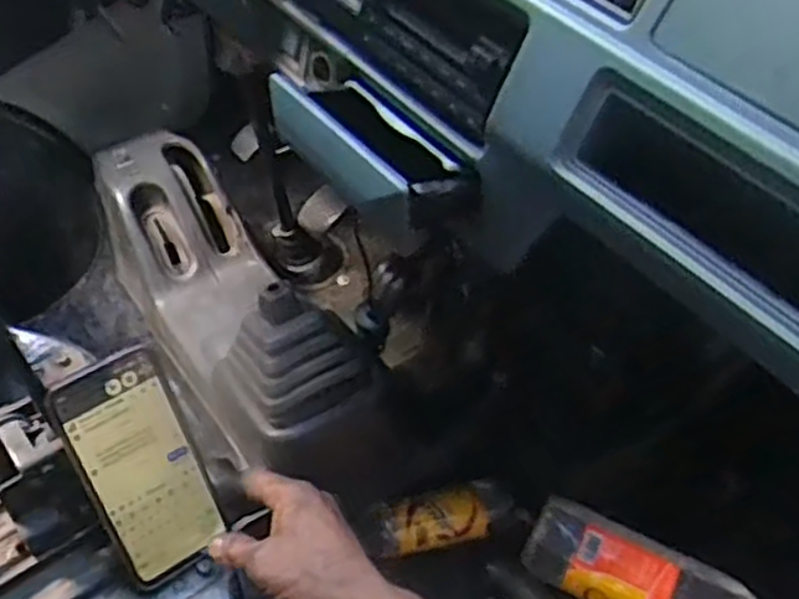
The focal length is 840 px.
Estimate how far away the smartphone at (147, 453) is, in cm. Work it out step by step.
Edges: (91, 365), (191, 562)
Actual size across the view ~ 15.1 cm
Size in pixels = sqrt((191 - 91)**2 + (562 - 365)**2) = 221 px
Distance = focal length * actual size / size in pixels = 840 * 15.1 / 221 = 57.4 cm
